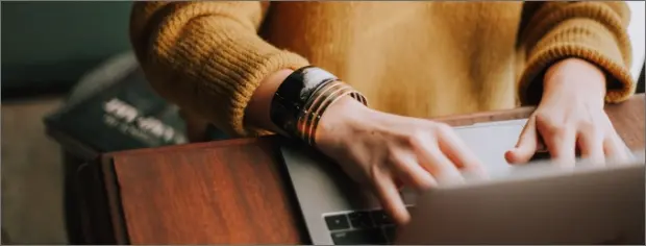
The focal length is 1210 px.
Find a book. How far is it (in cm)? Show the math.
Pixel: (116, 115)
Opposite edges: (45, 121), (178, 109)
Apparent span = sqrt((178 - 45)^2 + (121 - 109)^2) = 134 px
Actual span: about 17.0 cm
Depth = focal length * actual span / apparent span = 1210 * 17.0 / 134 = 153.5 cm
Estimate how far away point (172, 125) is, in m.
1.544
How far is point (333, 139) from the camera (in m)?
0.864
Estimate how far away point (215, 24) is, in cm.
96.3
